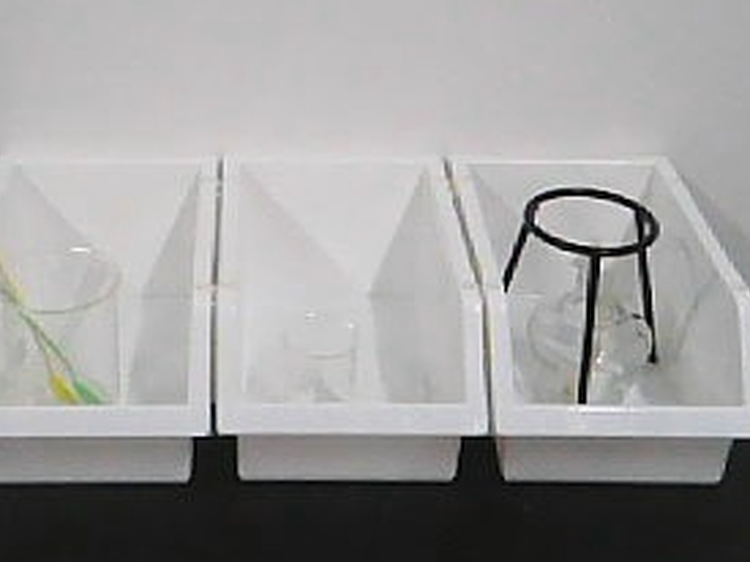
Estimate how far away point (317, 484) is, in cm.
79.5
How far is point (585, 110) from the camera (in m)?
0.925
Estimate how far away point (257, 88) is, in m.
0.925
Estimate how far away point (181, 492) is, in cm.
79.6
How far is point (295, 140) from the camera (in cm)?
94.0
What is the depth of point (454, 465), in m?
0.789
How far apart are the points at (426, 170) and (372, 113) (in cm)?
5.5
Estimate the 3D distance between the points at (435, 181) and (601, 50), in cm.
14.3
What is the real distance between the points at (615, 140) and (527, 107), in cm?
6.8
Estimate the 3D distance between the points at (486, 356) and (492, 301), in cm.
3.4
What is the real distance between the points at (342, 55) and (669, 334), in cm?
28.6
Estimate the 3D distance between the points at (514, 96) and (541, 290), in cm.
14.9
